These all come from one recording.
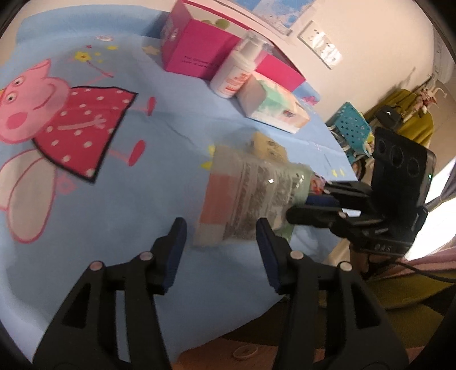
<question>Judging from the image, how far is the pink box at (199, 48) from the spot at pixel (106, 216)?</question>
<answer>~23.9 cm</answer>
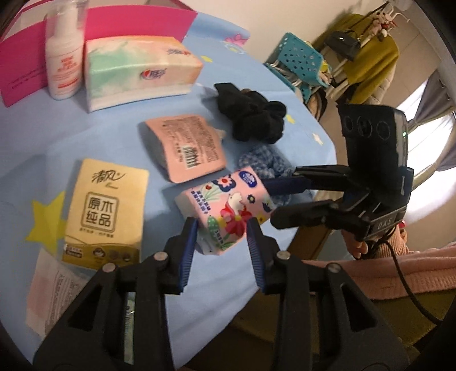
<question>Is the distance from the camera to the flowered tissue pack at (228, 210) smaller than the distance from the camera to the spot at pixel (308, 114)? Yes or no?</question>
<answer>Yes</answer>
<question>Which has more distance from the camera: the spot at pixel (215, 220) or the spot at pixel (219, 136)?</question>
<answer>The spot at pixel (219, 136)</answer>
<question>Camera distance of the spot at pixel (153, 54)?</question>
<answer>~13.2 cm</answer>
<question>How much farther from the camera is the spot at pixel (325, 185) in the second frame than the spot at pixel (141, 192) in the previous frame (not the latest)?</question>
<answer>5.3 cm</answer>
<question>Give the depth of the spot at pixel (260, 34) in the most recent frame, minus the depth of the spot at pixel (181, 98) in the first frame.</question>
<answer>32.3 cm</answer>
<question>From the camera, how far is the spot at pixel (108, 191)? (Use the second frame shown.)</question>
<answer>~9.4 cm</answer>
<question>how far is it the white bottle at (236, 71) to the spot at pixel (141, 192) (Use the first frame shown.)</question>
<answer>~20.5 cm</answer>
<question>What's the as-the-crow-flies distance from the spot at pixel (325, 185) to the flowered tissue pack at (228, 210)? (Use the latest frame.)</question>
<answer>~12.2 cm</answer>
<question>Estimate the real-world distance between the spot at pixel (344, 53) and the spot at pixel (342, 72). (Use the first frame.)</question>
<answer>~11.7 cm</answer>
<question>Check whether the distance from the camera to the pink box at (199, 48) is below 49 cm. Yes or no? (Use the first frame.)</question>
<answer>Yes</answer>
